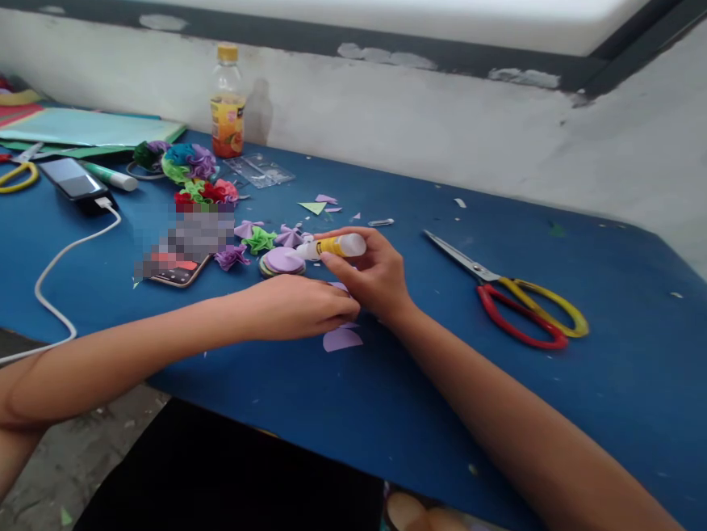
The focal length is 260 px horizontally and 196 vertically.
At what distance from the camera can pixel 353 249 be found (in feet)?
0.84

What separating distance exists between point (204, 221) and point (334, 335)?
0.988ft

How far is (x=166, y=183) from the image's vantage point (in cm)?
35.4

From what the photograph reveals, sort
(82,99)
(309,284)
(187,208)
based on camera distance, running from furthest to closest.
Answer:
(82,99)
(187,208)
(309,284)

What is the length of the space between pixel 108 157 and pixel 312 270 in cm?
58.5

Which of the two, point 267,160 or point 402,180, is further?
point 402,180

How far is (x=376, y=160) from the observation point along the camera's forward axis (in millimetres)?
611

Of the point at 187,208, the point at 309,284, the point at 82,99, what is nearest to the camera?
the point at 309,284

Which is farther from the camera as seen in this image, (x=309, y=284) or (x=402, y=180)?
(x=402, y=180)

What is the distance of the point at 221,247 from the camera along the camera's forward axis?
38.9 centimetres

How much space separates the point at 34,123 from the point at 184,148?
42.3 centimetres

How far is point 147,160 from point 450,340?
1.650ft

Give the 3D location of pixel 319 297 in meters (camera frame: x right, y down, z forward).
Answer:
(-0.027, 0.035, 0.214)

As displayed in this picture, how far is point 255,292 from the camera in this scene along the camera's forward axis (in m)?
0.21

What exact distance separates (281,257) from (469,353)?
20.8cm

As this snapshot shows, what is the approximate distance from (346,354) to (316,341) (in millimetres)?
34

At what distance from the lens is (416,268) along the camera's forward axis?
412 mm

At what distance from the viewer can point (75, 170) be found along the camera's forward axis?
0.820ft

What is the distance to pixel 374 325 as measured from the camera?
0.33 meters

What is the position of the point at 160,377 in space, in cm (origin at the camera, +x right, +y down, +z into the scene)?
(-17.6, 14.5, 20.3)

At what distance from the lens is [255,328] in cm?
19.3

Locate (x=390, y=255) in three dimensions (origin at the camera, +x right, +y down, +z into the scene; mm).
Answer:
(30, -13, 266)
